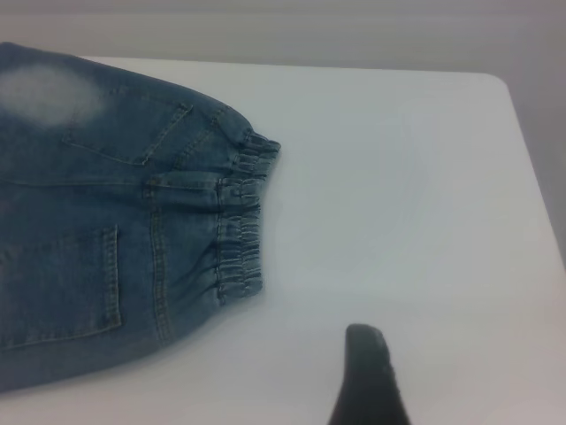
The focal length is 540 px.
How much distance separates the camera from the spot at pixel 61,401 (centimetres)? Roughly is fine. 43 centimeters
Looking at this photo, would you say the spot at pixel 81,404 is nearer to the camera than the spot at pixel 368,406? Nope
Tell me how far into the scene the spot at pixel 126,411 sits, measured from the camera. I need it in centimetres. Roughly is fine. 42 centimeters
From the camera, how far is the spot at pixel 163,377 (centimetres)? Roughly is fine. 44 centimeters
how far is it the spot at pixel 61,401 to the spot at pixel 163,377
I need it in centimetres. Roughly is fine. 8 centimeters
